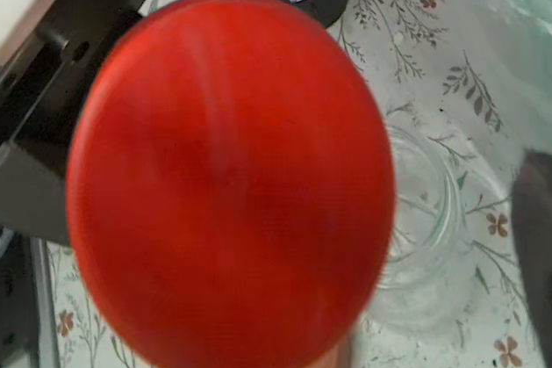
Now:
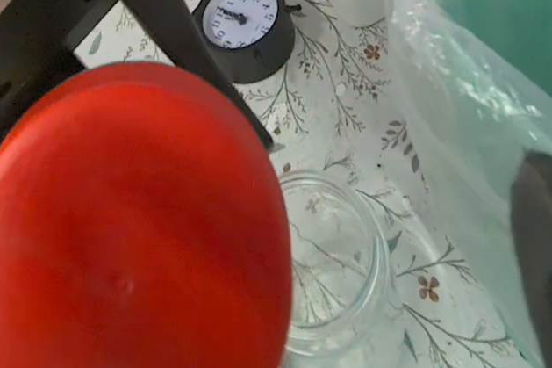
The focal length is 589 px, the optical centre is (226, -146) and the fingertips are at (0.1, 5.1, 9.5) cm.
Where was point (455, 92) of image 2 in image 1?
[536, 32]
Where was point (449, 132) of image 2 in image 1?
[529, 71]
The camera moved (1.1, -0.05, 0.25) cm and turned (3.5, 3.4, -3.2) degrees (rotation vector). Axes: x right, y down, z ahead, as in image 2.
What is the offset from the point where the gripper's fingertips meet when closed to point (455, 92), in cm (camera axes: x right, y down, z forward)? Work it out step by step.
Match in image 1: (536, 32)
Lens distortion: small
Corrected for the turn = (536, 32) rotated by (-3.5, -3.4, 3.2) degrees = (487, 82)
Disparity in x = 487 - 455 = 32 px
Pixels from centre = 487 - 226 = 261 px
Depth = (focal length * move right - pixels from centre * move ahead) / disparity = (589 * 1.1 - 261 * 0.25) / 32 = (647.9 - 65.25) / 32 = 582.65 / 32 = 18.2 cm
Right of the camera ≈ 7.1 cm
Down from the camera ≈ 6.9 cm
Offset = (right, down, depth) - fingertips = (7.1, 6.9, 18.2) - (0.1, 5.1, 9.5) = (7.0, 1.8, 8.7) cm
Between the fingers? no
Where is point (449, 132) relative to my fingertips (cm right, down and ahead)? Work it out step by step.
Match in image 1: (529, 71)
Lens distortion: small
Corrected for the turn = (529, 71) rotated by (-3.5, -3.4, 3.2) degrees = (480, 122)
Disparity in x = 480 - 449 = 31 px
Pixels from centre = 480 - 226 = 254 px
Depth = (focal length * move right - pixels from centre * move ahead) / disparity = (589 * 1.1 - 254 * 0.25) / 31 = (647.9 - 63.5) / 31 = 584.4 / 31 = 18.9 cm
Right of the camera ≈ 7.1 cm
Down from the camera ≈ 8.3 cm
Offset = (right, down, depth) - fingertips = (7.1, 8.3, 18.9) - (0.1, 5.1, 9.5) = (7.0, 3.2, 9.4) cm
Between the fingers? no
